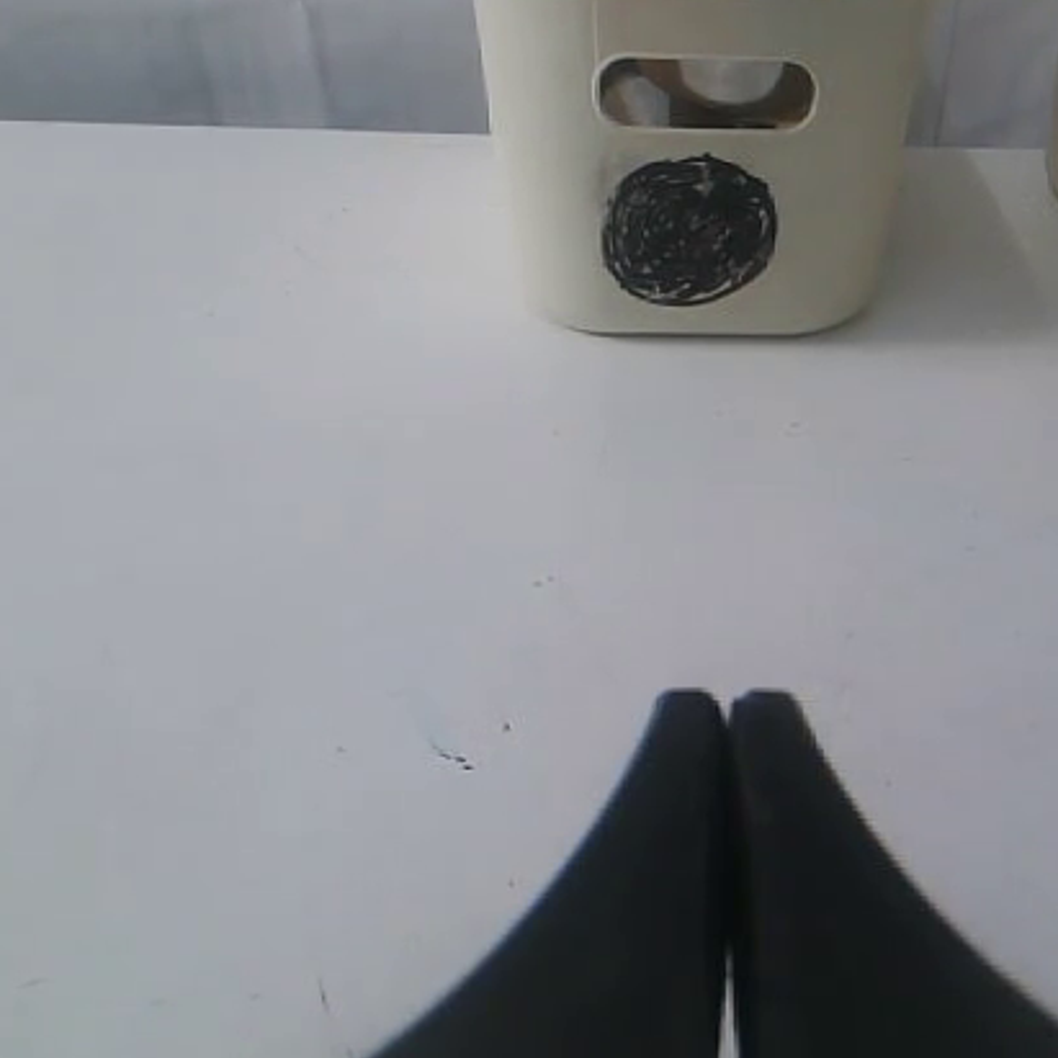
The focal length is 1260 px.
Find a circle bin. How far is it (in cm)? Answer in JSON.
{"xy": [652, 230], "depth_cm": 47.9}
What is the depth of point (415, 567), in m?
0.39
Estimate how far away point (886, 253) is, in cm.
58.9
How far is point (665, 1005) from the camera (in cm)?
6.9
